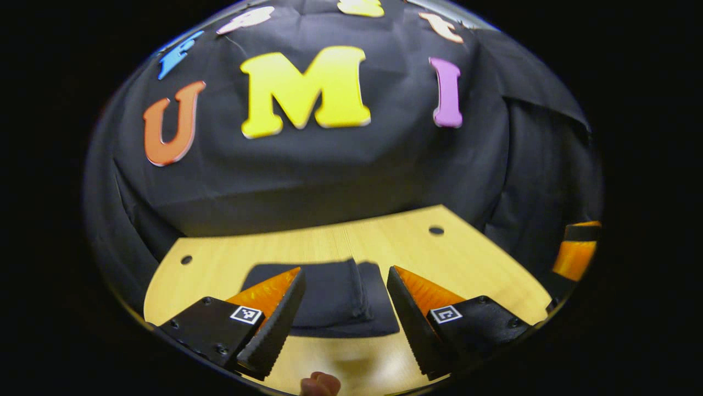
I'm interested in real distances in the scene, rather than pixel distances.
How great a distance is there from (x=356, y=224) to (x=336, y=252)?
164 mm

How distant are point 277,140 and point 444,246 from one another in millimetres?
634

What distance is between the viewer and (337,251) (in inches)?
20.61

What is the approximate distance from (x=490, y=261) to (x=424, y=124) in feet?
1.866

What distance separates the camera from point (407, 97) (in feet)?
1.554

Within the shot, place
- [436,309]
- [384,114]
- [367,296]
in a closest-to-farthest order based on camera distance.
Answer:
[436,309], [367,296], [384,114]

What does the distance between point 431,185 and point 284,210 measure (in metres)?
0.566

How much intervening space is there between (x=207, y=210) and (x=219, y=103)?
430 millimetres

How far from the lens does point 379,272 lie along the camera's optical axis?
426 millimetres

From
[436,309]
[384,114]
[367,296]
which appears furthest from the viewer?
[384,114]

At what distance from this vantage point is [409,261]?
0.455m

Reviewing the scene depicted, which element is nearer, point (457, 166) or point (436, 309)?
point (436, 309)

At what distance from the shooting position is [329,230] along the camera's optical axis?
0.622 metres

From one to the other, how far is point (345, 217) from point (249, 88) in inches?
23.80

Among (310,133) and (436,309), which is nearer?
(436,309)

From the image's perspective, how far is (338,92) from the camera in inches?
16.84

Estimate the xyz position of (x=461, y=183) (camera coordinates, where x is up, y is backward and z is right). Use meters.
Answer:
(0.088, -0.668, 0.491)

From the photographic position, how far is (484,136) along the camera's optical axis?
58.1 centimetres

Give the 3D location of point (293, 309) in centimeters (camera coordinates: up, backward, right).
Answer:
(-8.6, -9.7, -4.0)

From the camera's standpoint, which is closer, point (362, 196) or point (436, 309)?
point (436, 309)

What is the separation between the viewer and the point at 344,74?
401mm

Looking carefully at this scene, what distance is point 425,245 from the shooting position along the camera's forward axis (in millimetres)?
512

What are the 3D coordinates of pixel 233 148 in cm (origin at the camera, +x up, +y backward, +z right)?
(18.6, -43.5, -36.3)
